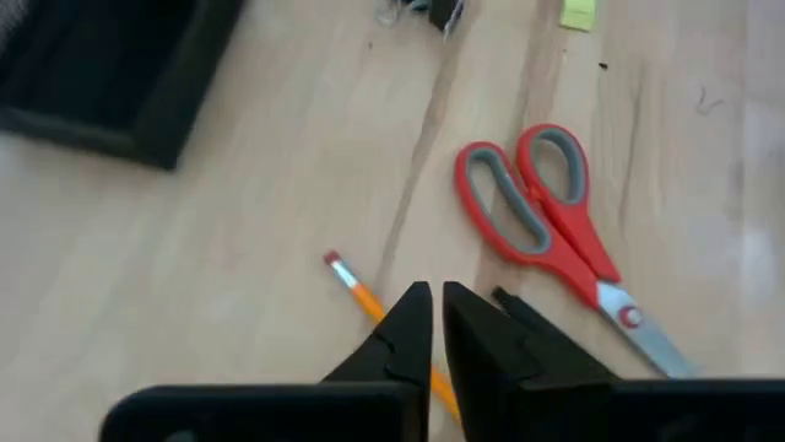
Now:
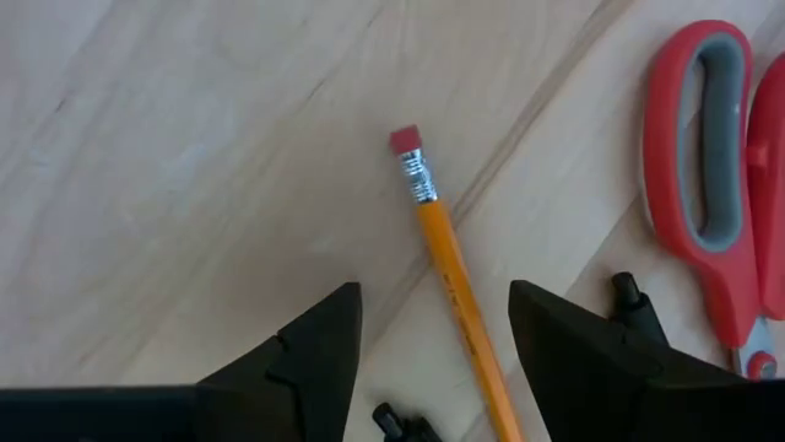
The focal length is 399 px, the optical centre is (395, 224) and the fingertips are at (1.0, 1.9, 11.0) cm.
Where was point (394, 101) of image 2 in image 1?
[318, 239]
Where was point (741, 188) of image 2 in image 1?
[534, 213]
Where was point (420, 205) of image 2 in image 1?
[351, 289]
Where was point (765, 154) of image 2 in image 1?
[536, 191]
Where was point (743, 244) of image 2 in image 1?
[559, 243]
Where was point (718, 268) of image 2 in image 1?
[548, 261]
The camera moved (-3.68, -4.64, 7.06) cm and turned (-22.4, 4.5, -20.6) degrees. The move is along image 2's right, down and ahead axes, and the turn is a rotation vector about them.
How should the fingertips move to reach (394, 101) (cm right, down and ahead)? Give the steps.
In image 1: (318, 239)
Lens distortion: small
Without the rotation = (318, 239) rotated by (22.4, -4.5, 20.6) degrees = (307, 41)
Parallax in x = 307 − 394 = -87 px
Pixels from centre = 307 − 395 = -88 px
Depth = (focal length × move right − pixels from centre × move ahead) ÷ parallax = (399 × (-3.68) − (-88) × 7.06) ÷ (-87) = (-1468.32 − (-621.28)) ÷ (-87) = -847.04 ÷ (-87) = 9.7 cm
Right of the camera = (x − centre x) × depth ÷ focal length = (394 − 395) × 9.7 ÷ 399 = 0.0 cm
Down from the camera = (y − centre y) × depth ÷ focal length = (101 − 224) × 9.7 ÷ 399 = -3.0 cm
Offset = (right, down, depth) − fingertips = (0.0, -3.0, 9.7) − (1.0, 1.9, 11.0) = (-1.0, -4.9, -1.3) cm
Between the fingers? no
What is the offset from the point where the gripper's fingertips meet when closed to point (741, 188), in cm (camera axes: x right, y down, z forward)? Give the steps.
In image 1: (534, 213)
Lens distortion: small
Without the rotation = (534, 213) rotated by (22.4, -4.5, 20.6) degrees = (531, 101)
Parallax in x = 531 − 741 = -210 px
Pixels from centre = 531 − 395 = 136 px
Depth = (focal length × move right − pixels from centre × move ahead) ÷ parallax = (399 × (-3.68) − 136 × 7.06) ÷ (-210) = (-1468.32 − 960.16) ÷ (-210) = -2428.48 ÷ (-210) = 11.6 cm
Right of the camera ≈ 10.2 cm
Down from the camera ≈ -1.1 cm
Offset = (right, down, depth) − fingertips = (10.2, -1.1, 11.6) − (1.0, 1.9, 11.0) = (9.2, -3.0, 0.6) cm
Between the fingers? no
